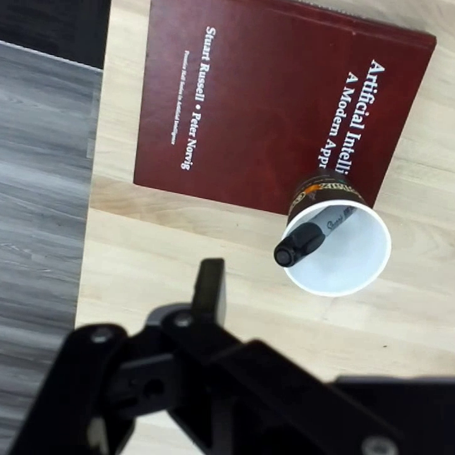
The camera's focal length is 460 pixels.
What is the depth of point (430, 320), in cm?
58.9
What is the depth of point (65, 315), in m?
1.683
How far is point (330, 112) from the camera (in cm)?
42.5
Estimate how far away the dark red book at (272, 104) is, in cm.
42.0
